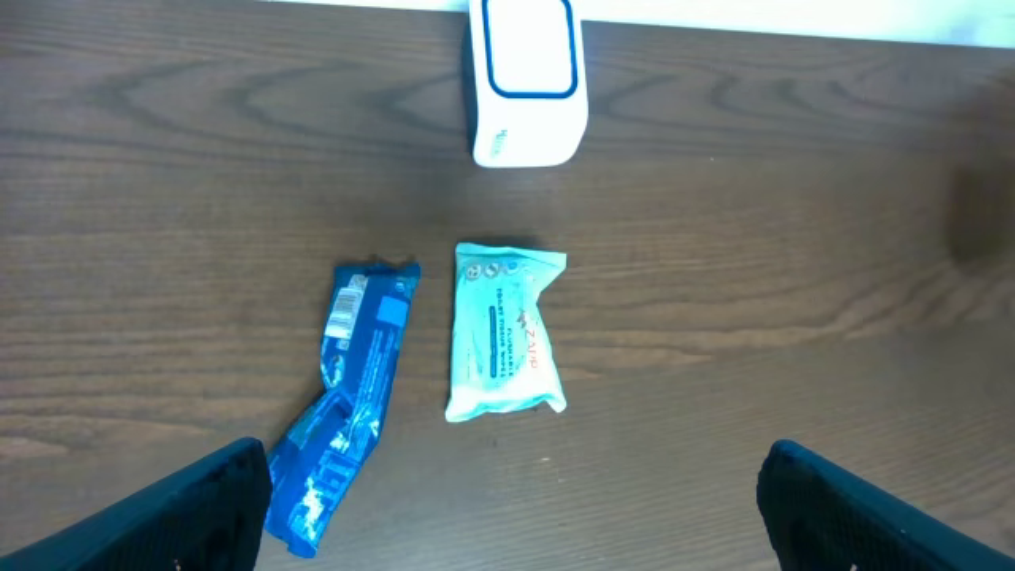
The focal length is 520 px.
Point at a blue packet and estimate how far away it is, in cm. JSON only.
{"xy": [319, 457], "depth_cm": 30.5}
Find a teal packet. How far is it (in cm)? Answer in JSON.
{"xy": [505, 379], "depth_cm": 34.2}
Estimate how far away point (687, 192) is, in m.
0.48
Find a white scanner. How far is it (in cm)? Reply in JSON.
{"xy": [524, 40], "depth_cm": 38.5}
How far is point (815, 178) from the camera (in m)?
0.52
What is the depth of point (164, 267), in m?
0.35
